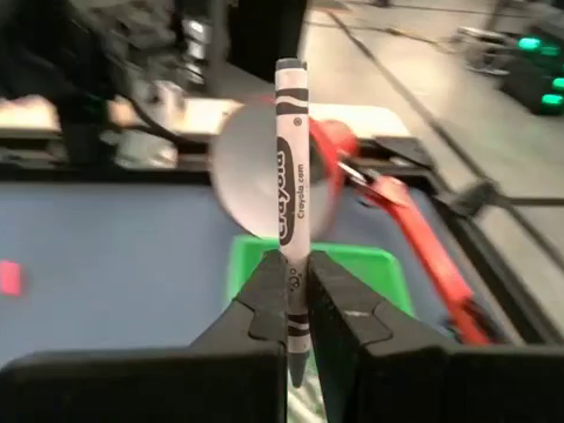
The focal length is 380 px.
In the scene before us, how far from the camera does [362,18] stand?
3.721m

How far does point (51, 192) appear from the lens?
355mm

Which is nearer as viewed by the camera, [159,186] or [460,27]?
[159,186]

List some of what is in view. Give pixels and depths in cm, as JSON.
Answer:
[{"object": "green tray", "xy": [366, 264], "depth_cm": 27.9}, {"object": "grey crayon", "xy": [291, 176], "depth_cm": 10.2}]

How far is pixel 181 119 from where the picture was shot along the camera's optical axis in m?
0.471

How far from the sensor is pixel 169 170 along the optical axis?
1.251ft

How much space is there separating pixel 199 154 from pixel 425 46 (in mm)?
3675

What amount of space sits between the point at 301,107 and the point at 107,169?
32.3 centimetres

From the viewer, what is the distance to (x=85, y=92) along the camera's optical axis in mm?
317

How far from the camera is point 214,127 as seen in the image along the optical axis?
1.539 feet

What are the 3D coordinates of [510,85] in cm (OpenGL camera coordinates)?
(162.0, 89.9, -281.1)

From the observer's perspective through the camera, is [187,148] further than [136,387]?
Yes

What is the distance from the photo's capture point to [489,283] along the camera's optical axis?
34.0cm

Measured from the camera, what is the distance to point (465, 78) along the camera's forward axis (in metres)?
3.024

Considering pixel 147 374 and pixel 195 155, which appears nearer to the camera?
pixel 147 374

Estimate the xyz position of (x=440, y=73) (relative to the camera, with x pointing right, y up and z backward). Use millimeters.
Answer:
(1216, 1068, -3030)

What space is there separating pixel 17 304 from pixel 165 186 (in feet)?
0.558

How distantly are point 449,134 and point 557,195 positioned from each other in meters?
0.623
